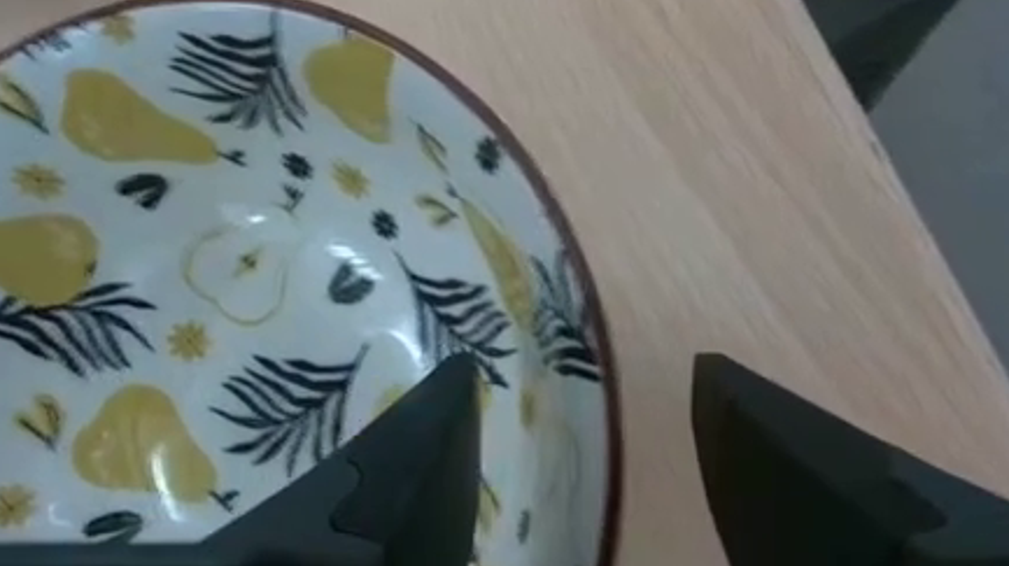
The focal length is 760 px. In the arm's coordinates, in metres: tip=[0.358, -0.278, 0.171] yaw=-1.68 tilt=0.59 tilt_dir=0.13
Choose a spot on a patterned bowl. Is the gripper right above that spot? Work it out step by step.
Patterned bowl: pixel (187, 317)
Spot straight below the gripper: (585, 377)
Error right in the image: about -0.073 m
Error up in the image: about 0.012 m
Image right, in the arm's axes = (cos(yaw), sin(yaw)) = (cos(-1.68), sin(-1.68)) = (-0.109, -0.994)
Image up, in the arm's axes = (-sin(yaw), cos(yaw)) = (0.994, -0.109)
Move = error right * image right + error up * image up = -0.073 * (-0.109, -0.994) + 0.012 * (0.994, -0.109) = (0.020, 0.071) m
New position = tip + move = (0.358, -0.278) + (0.020, 0.071) = (0.378, -0.207) m
Distance to move = sqrt(0.020^2 + 0.071^2) = 0.074 m
Lined up (within 0.02 m)? 0.074 >= 0.02, so no
